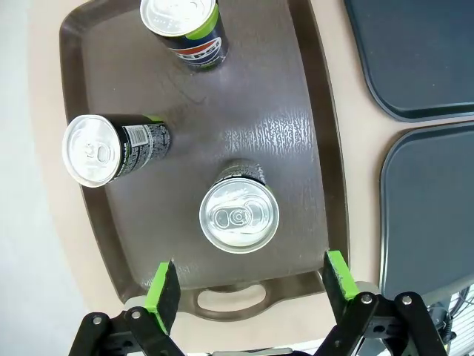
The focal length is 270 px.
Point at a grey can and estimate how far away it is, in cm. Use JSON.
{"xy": [239, 213], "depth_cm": 16.6}
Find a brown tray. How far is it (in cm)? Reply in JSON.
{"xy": [255, 109], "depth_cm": 27.1}
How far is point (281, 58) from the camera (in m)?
0.258
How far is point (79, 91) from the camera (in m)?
0.265
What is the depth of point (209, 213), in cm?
16.8
